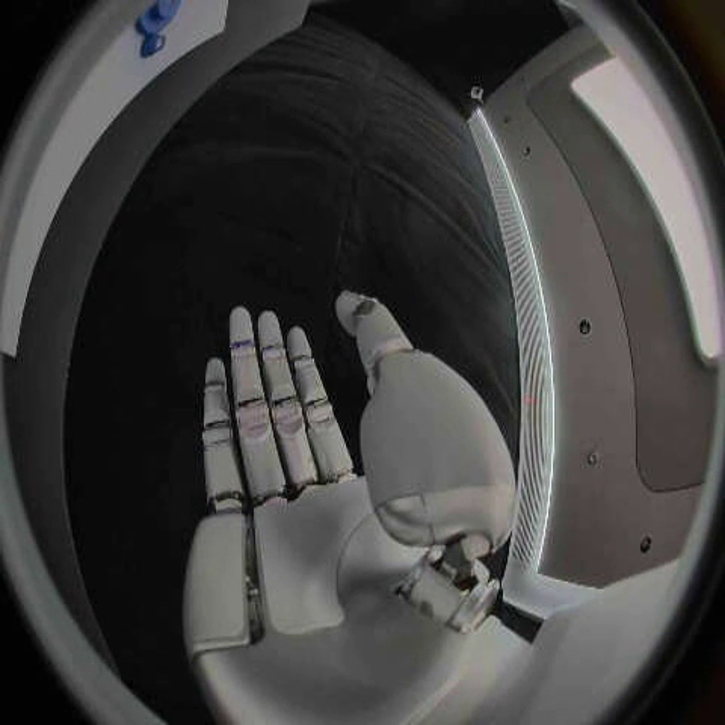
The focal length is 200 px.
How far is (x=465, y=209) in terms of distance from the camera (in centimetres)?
119.6

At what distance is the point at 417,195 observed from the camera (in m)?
0.957

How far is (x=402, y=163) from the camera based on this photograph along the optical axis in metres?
0.951

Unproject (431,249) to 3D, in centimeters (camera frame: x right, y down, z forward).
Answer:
(37.8, -45.3, 93.0)

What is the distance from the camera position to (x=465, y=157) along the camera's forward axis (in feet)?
4.781

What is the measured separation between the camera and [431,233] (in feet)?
3.126

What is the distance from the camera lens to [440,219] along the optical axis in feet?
3.320

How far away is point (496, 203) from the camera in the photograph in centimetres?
152.8

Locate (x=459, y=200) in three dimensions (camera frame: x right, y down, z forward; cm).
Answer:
(74.4, -93.3, 117.9)

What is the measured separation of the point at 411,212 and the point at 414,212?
2.4 centimetres

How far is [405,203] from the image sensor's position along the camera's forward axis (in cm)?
90.0

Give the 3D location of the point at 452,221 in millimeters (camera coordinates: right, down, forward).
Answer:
(596, -701, 1070)

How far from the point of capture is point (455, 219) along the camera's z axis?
3.579 ft
